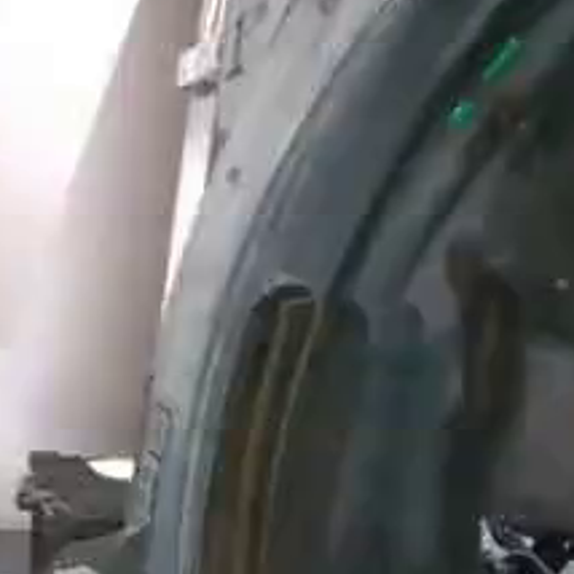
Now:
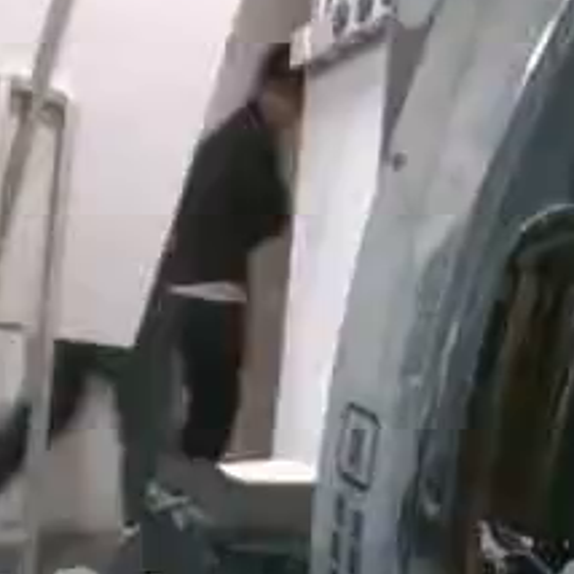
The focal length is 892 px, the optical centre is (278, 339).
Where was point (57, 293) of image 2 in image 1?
out of view
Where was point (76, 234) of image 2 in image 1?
out of view
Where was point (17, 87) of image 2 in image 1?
out of view
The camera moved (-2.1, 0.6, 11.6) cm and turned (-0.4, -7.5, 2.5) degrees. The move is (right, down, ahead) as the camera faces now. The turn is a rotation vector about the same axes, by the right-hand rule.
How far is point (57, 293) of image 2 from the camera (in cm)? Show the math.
In image 1: out of view, so can't triangulate
Depth ≈ 146.4 cm
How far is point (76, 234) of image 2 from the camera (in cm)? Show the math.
In image 1: out of view, so can't triangulate
Depth ≈ 148.3 cm
